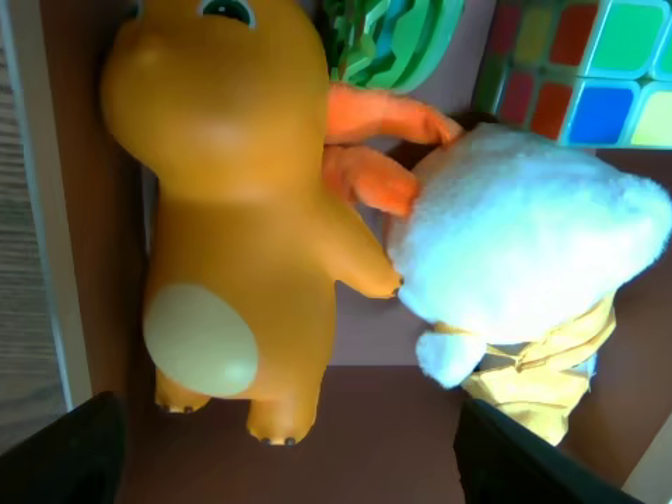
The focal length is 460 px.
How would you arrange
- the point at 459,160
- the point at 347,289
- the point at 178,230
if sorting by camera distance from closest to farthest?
1. the point at 178,230
2. the point at 459,160
3. the point at 347,289

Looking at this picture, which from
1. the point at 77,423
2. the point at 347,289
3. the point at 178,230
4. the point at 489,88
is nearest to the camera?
the point at 77,423

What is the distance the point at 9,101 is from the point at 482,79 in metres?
0.174

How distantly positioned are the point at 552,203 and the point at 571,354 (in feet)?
0.217

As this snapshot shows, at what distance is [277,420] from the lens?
0.472 ft

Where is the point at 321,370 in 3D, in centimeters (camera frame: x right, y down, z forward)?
(-0.5, 3.8, 14.8)

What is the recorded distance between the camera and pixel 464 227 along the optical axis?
0.142 meters

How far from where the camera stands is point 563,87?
13.4cm

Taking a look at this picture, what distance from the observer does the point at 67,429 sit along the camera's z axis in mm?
71

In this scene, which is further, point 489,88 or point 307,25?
point 489,88

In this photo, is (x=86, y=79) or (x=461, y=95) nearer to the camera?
(x=86, y=79)

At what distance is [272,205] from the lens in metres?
0.127

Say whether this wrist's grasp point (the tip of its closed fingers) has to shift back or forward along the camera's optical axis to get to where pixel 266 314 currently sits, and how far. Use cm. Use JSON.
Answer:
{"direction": "forward", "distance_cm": 3.5}

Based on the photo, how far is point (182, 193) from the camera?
0.402 feet

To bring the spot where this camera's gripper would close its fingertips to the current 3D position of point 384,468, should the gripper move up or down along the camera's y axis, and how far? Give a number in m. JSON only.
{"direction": "down", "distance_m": 0.054}

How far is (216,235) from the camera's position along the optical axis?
0.125 meters

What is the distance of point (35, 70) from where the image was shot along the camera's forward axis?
0.263ft

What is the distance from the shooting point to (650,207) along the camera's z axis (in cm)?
13.0

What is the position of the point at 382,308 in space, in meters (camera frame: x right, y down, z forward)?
(0.022, 0.027, 0.220)

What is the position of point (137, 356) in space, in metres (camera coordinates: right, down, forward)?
(-0.077, 0.040, 0.169)

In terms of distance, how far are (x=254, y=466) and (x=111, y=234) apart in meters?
0.107

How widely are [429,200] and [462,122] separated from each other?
2.16 inches

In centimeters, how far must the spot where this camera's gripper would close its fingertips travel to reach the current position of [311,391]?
5.3

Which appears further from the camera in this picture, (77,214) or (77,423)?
(77,214)

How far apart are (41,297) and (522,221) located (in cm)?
19.3

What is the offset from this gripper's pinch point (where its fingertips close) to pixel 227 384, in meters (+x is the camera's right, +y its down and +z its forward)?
(-0.023, 0.006, 0.039)

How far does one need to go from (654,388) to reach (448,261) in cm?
9.8
